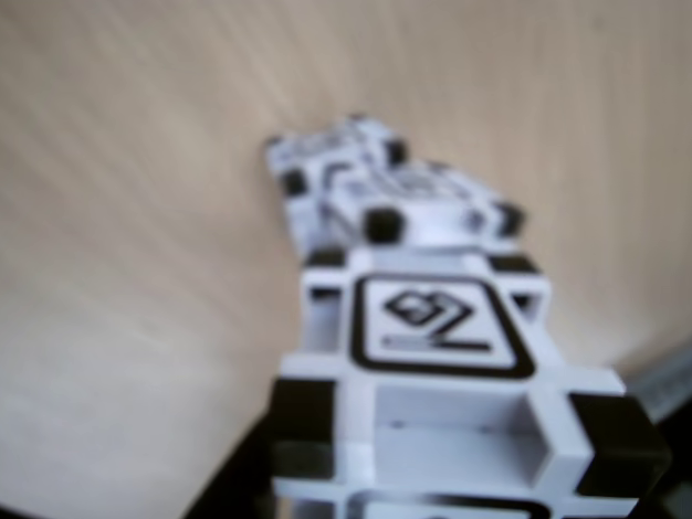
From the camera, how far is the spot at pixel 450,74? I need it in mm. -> 141 millimeters
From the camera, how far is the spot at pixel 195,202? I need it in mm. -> 172 millimeters
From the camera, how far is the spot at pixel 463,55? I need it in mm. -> 138 millimeters
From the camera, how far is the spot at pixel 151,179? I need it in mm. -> 167 millimeters
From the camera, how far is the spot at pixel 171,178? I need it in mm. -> 166 millimeters
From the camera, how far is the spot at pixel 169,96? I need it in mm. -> 149 millimeters
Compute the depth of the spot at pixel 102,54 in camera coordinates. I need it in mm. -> 142 millimeters
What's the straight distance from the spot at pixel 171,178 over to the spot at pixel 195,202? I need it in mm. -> 19 millimeters
